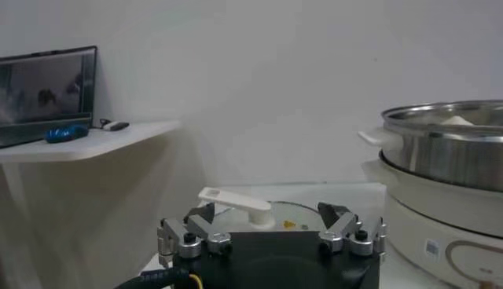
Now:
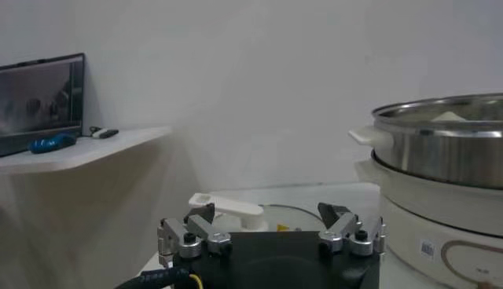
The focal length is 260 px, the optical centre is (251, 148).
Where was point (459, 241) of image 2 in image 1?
[463, 241]
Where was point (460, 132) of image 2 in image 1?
[469, 136]
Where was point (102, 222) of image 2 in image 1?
[108, 213]
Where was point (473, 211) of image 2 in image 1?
[478, 213]
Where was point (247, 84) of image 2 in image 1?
[257, 82]
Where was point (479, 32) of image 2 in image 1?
[490, 38]
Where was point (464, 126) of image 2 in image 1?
[472, 130]
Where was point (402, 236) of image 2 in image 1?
[406, 235]
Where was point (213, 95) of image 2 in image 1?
[222, 91]
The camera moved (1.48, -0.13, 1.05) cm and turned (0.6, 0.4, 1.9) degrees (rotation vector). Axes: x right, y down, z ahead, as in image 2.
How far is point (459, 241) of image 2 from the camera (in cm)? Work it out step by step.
Same point in image 1: (463, 241)
Lens distortion: small
With the camera's turn undone = (463, 241) rotated by (-0.6, -0.4, -1.9) degrees = (464, 236)
Parallax in x = 464 - 459 = 5 px, too small to triangulate
Depth by eye ≈ 29.5 cm
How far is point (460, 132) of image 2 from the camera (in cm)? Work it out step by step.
Same point in image 1: (469, 136)
Lens distortion: small
With the camera's turn undone = (469, 136) rotated by (-0.6, -0.4, -1.9) degrees = (465, 132)
Parallax in x = 465 - 460 = 5 px, too small to triangulate
Depth by eye ≈ 27.3 cm
